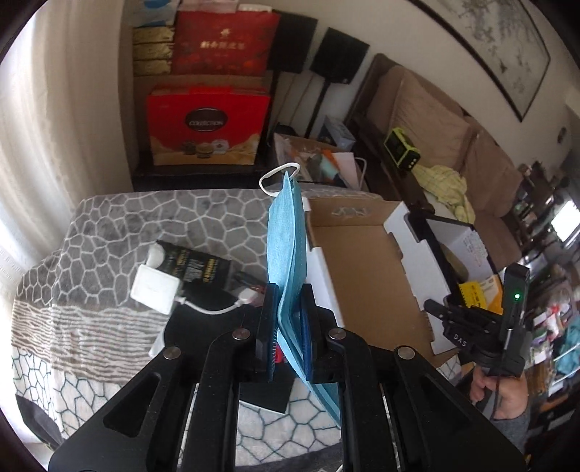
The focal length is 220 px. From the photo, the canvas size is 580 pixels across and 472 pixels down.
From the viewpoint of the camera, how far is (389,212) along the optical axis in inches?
14.20

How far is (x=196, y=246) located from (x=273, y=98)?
0.753 m

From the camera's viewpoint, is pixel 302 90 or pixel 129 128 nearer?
pixel 129 128

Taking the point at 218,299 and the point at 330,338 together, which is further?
the point at 218,299

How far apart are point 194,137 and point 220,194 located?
1.126 ft

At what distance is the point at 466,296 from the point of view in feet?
1.379

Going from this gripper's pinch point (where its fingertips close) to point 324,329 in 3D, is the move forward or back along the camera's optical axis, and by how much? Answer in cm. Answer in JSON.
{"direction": "back", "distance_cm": 5.2}

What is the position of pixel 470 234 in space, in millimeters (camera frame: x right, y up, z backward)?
(566, -2, -526)

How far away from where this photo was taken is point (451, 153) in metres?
0.919

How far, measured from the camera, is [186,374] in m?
0.058

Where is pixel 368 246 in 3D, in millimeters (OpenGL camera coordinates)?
(131, -20, -350)

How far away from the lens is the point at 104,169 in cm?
38.5

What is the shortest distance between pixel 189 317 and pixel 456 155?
1.383 m

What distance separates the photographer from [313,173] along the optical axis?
72.9 centimetres

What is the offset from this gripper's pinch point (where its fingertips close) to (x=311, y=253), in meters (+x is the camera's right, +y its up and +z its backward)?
(0.028, 0.012, -0.129)

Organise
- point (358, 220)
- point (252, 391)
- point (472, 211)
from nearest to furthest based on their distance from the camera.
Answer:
point (252, 391)
point (358, 220)
point (472, 211)

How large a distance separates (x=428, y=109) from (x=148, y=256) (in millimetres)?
1183

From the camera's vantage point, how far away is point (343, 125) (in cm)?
100.0

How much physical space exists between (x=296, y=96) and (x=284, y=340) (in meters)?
1.074

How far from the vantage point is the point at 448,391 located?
4.1 centimetres

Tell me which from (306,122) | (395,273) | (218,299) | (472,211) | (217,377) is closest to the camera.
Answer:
(217,377)

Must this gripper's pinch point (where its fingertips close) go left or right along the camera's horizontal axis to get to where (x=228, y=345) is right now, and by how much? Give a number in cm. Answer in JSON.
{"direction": "left", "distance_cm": 2.0}

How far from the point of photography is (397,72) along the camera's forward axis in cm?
74.6

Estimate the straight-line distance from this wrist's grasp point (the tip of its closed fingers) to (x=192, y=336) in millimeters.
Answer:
125

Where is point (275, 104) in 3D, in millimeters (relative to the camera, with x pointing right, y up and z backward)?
(-50, 529, -804)

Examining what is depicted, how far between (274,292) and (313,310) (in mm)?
23
